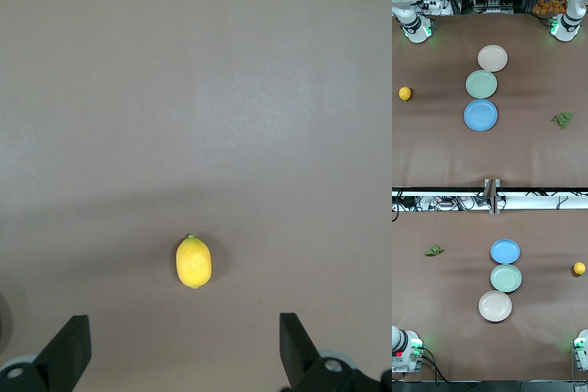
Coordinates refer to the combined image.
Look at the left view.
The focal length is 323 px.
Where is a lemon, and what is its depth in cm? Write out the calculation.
Position in the image: (195, 261)
Endpoints: (193, 235), (193, 288)
Size in pixels = 288 − 235 = 53 px
Actual size ≈ 8.9 cm
Depth = focal length × actual size ÷ size in pixels = 323 × 8.9 ÷ 53 = 54.2 cm
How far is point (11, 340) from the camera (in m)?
0.623
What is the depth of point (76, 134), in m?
0.560
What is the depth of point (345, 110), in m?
0.547
